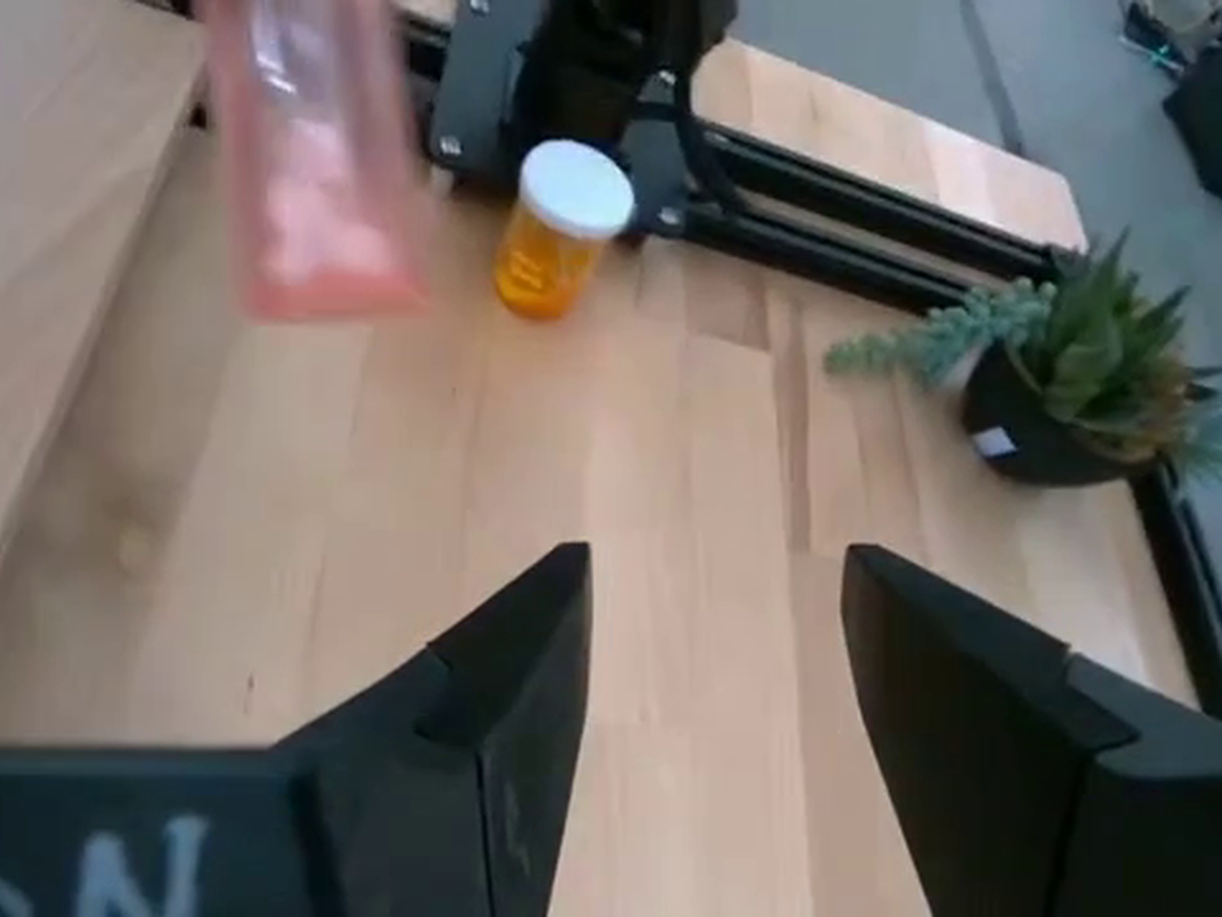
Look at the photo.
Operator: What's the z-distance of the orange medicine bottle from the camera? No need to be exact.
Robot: In camera coordinates, the orange medicine bottle has a depth of 319 mm.
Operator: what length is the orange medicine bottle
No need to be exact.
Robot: Judging from the image, the orange medicine bottle is about 75 mm long.
